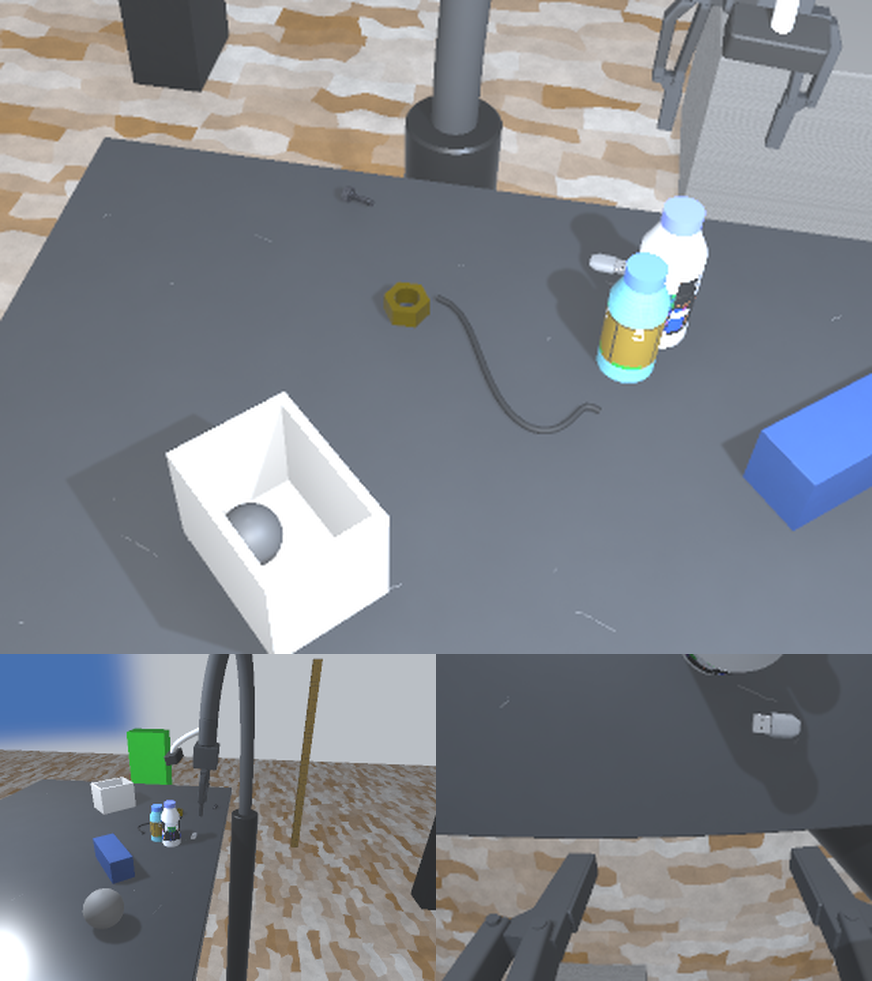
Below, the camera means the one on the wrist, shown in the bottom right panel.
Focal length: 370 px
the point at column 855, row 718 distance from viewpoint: 0.230m
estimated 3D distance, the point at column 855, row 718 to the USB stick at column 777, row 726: 0.066m
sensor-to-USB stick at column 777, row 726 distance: 0.226m
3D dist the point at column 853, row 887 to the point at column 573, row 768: 1.329m
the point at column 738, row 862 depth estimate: 1.217m
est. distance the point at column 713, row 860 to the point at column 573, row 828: 0.993m
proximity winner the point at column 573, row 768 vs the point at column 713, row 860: the point at column 573, row 768
